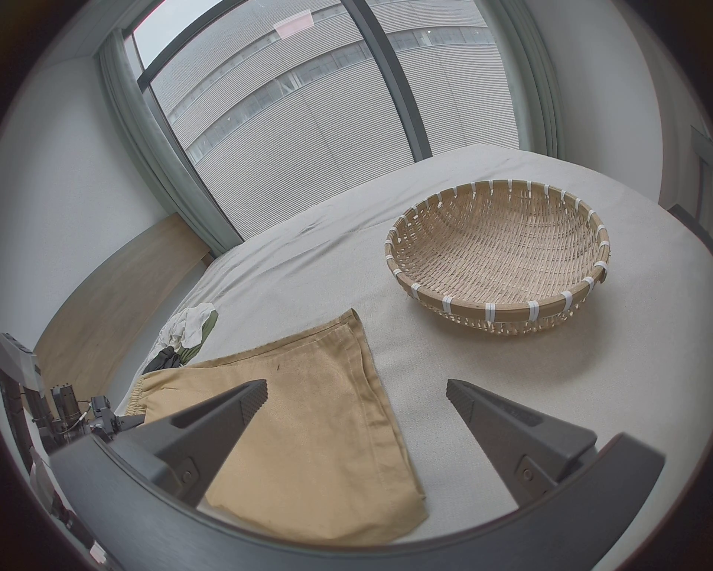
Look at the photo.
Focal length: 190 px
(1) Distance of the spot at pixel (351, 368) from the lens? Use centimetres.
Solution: 22.0 centimetres
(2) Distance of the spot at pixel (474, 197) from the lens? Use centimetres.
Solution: 28.4 centimetres
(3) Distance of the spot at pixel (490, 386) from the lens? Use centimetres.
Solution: 13.7 centimetres
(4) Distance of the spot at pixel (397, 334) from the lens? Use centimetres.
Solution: 22.7 centimetres
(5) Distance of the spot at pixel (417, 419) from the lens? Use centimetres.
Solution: 14.9 centimetres
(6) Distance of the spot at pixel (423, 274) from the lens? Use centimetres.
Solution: 26.9 centimetres
